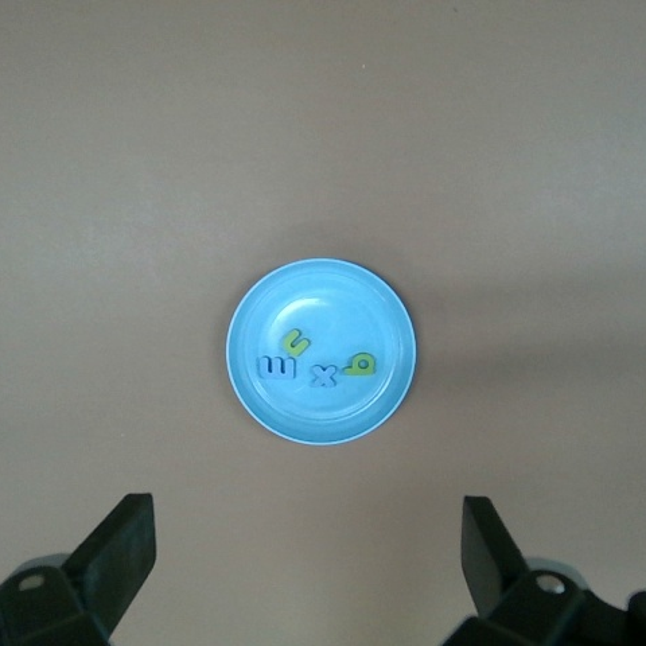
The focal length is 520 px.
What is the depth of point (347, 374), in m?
0.573
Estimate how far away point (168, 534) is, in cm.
59.8
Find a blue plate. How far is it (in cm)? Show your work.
Position in the image: (325, 291)
Opposite edges: (225, 351), (416, 351)
Apparent span = 416 - 225 = 191 px
Real span ~ 20.1 cm
Depth = focal length * real span / apparent span = 520 * 20.1 / 191 = 54.7 cm
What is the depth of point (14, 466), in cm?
58.0
